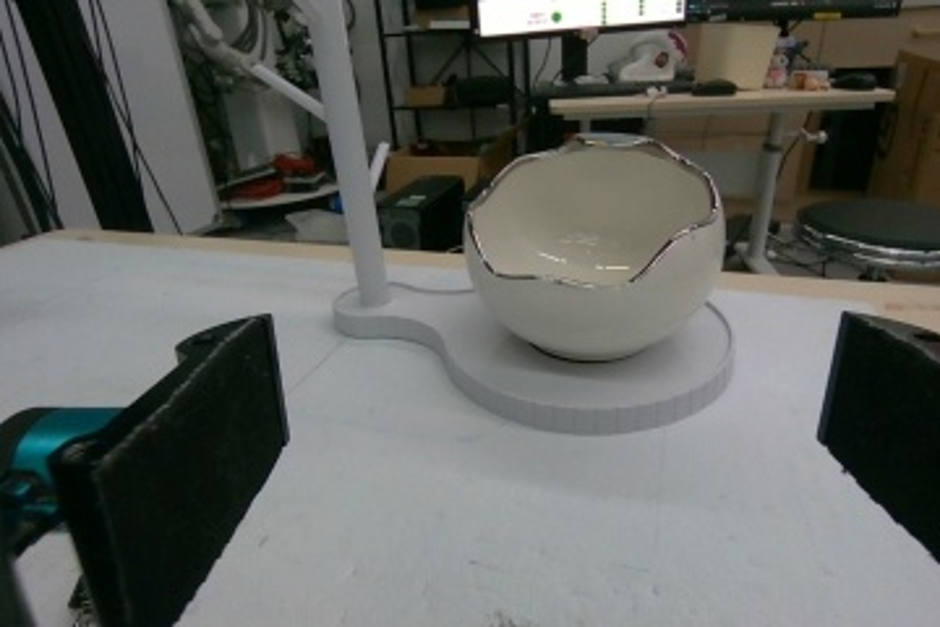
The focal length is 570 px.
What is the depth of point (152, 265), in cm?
51.8
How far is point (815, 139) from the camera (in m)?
2.100
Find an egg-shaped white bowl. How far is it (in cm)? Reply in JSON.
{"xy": [596, 225], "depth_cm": 34.5}
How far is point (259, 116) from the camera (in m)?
2.917
